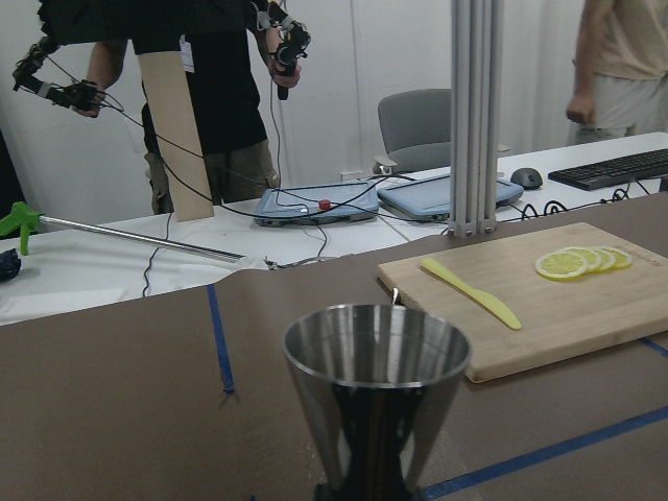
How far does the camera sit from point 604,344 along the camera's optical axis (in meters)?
0.465

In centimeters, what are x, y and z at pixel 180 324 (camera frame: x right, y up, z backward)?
(-18.1, -8.3, -56.9)

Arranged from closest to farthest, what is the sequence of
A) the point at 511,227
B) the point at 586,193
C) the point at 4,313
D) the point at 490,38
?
the point at 490,38, the point at 511,227, the point at 4,313, the point at 586,193

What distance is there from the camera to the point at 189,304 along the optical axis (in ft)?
2.008

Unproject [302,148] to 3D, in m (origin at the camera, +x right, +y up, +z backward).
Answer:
(-0.174, 0.562, -2.606)

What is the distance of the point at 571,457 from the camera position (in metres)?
0.356

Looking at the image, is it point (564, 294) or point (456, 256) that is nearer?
point (564, 294)

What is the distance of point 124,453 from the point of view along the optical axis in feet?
1.294

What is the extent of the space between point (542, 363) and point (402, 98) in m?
1.930

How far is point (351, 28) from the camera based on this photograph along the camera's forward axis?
8.053 ft

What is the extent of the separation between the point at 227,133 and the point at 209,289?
0.960 meters

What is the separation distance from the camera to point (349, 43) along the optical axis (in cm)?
247.9

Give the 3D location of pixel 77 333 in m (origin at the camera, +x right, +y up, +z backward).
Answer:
(-0.300, -0.094, -0.568)

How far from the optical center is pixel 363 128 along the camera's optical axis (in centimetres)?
267.1

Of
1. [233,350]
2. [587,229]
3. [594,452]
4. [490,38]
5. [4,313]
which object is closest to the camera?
[594,452]

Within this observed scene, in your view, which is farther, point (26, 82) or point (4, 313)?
point (26, 82)

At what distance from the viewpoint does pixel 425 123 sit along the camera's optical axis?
226.0 cm

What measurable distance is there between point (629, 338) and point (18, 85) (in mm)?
1381

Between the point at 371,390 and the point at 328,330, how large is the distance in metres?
0.054

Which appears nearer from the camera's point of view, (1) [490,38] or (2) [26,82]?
(1) [490,38]

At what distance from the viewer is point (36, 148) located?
86.91 inches

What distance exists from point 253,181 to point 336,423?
1.435 m

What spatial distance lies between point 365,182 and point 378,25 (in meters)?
1.552
